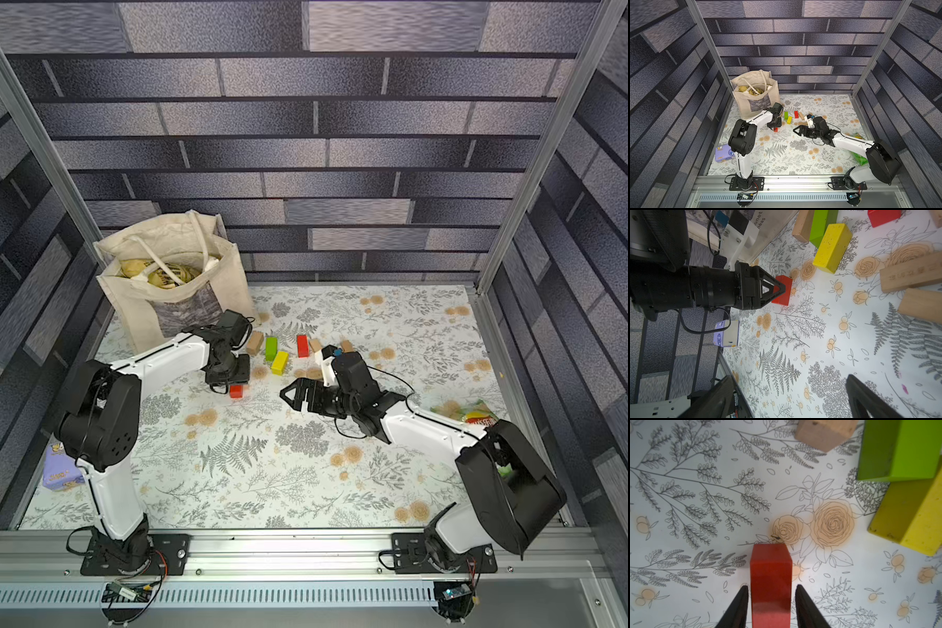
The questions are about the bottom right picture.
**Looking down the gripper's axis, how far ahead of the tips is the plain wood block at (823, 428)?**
About 2.4 centimeters.

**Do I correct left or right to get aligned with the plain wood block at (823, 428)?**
Right.

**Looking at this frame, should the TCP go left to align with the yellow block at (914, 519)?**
No.

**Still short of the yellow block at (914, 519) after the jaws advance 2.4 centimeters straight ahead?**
No.

